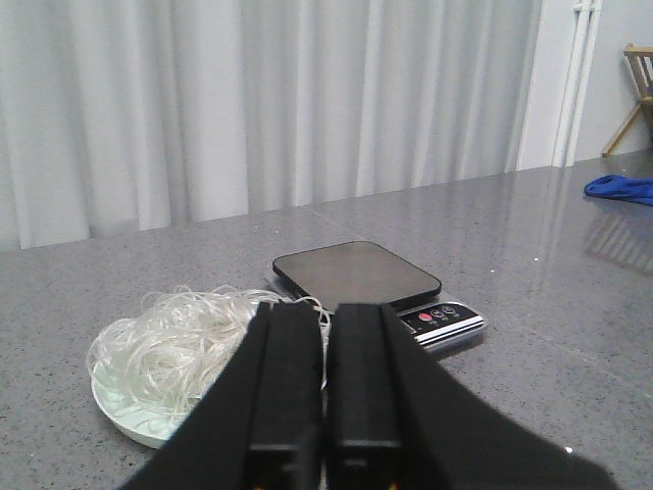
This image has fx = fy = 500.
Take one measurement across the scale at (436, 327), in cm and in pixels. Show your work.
Physical size ≈ 22.2 cm
Opposite edges: (290, 254), (483, 328)
Size in the image = sqrt((483 - 290)^2 + (328 - 254)^2) = 207 px
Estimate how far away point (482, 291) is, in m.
0.566
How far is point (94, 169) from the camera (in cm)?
69.4
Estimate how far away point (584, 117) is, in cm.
121.1
